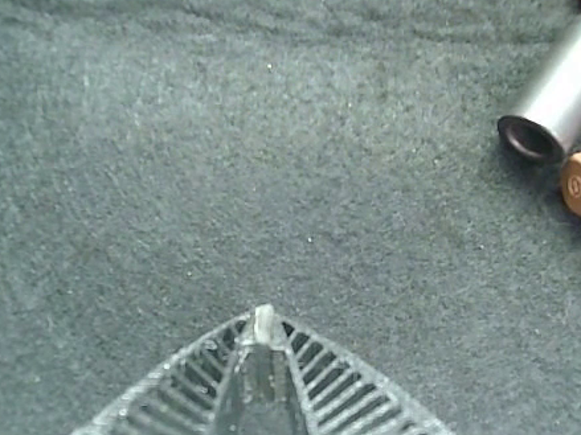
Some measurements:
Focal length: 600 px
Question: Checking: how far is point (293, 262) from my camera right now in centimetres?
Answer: In this image, the depth of point (293, 262) is roughly 13.7 cm.

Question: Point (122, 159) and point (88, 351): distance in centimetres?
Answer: The distance from point (122, 159) to point (88, 351) is 4.4 cm.

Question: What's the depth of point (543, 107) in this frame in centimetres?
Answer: From where the picture was taken, point (543, 107) is about 12.8 cm away.

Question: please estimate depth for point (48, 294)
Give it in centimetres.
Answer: Point (48, 294) appears at a camera distance of 13.6 cm.

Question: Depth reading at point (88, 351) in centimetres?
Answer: Point (88, 351) appears at a camera distance of 13.3 cm.

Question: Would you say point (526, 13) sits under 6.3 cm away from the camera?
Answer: No

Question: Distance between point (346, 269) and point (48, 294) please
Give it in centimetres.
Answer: The estimated distance from point (48, 294) to point (346, 269) is 6.6 cm.

